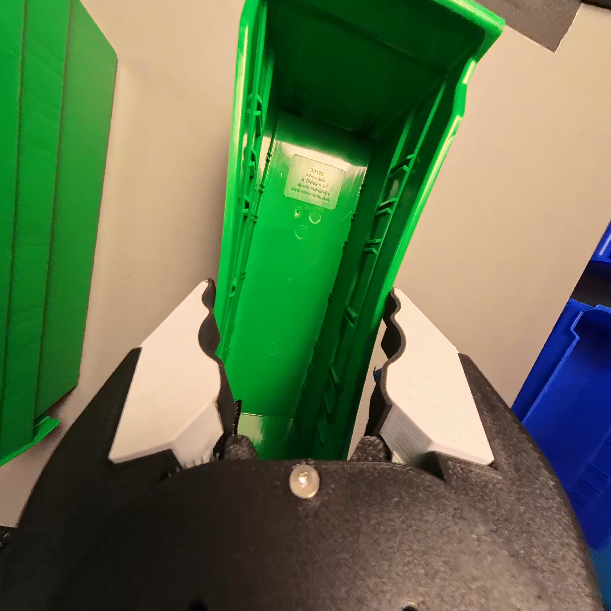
Say whether the label at (313, 181) sits closer to the lens than the blue bin at (568, 413) does.
yes

Along the viewing direction, how far away is the surface at (191, 61)? Use a full sentence.
The z-distance from the camera to the surface at (191, 61) is 18.8 centimeters.

what is distance of the surface at (447, 290) to the camera
Use a full sentence.
The surface at (447, 290) has a depth from the camera of 24.7 centimeters.

The surface at (206, 112) — depth? Use a full sentence.
The image puts the surface at (206, 112) at a depth of 19.6 centimeters.

How far is the surface at (170, 418) from where the picture was taken? Use a full sentence.
The scene depth at the surface at (170, 418) is 6.5 centimeters.

The surface at (486, 134) and the surface at (151, 563): which one is nearer to the camera? Use a full sentence.
Of the surface at (486, 134) and the surface at (151, 563), nearest the camera position is the surface at (151, 563).

